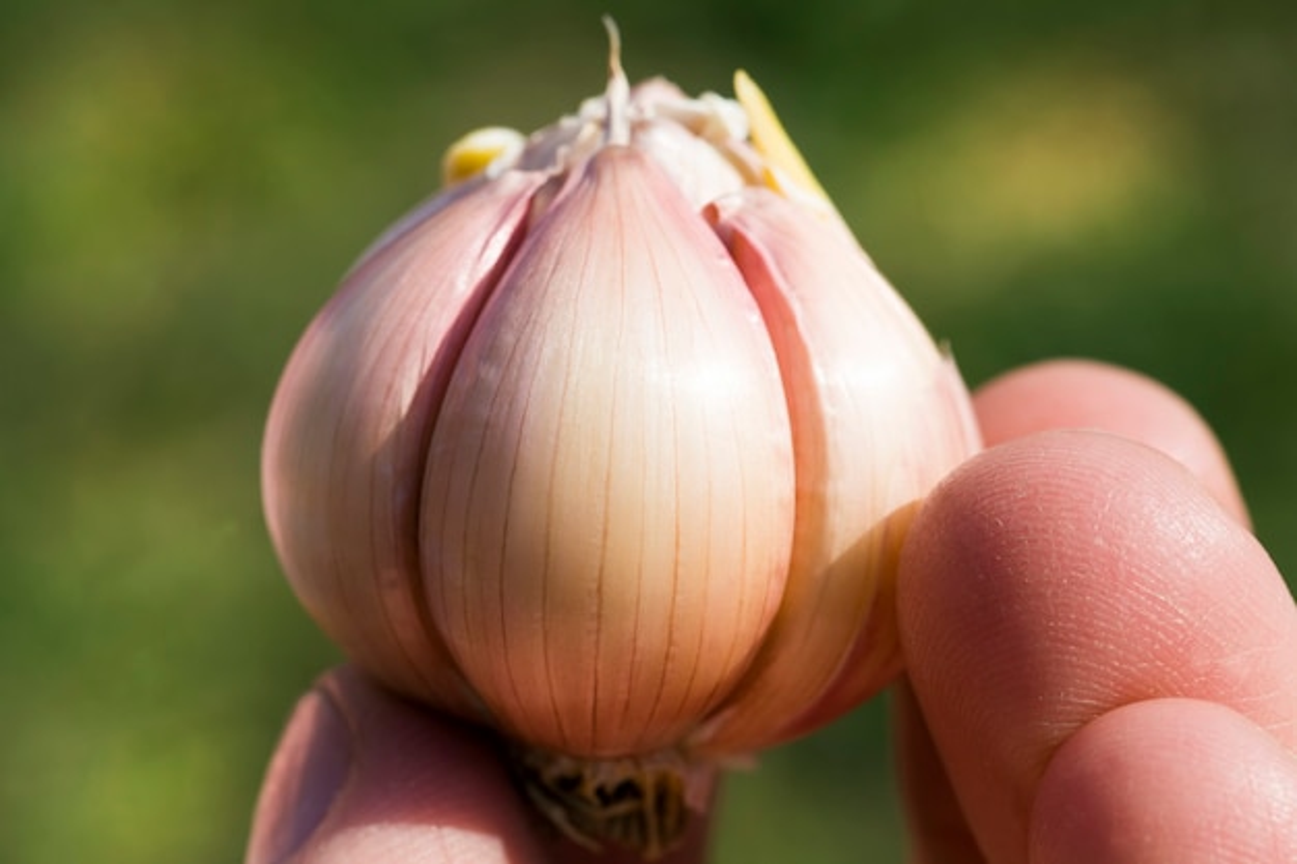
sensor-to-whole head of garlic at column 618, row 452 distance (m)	0.13
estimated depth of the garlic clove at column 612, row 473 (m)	0.13
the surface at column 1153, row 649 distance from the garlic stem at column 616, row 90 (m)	0.04
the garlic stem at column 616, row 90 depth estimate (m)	0.15
